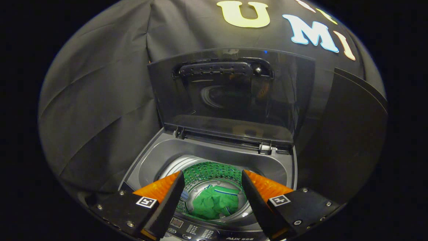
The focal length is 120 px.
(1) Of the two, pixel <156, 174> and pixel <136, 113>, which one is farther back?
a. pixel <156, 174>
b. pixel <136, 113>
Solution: b.
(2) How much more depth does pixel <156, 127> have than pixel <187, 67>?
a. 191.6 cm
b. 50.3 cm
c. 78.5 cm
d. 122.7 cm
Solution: b.
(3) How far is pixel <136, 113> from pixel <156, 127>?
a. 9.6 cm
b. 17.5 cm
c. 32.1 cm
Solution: b.
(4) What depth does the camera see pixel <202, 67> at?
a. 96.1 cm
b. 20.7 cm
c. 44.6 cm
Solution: b.
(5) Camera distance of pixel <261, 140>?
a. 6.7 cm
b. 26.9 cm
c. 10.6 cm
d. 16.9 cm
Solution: b.
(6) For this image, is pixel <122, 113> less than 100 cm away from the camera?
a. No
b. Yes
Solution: b.
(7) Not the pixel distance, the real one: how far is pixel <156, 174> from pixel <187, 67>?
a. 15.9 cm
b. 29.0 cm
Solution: b.
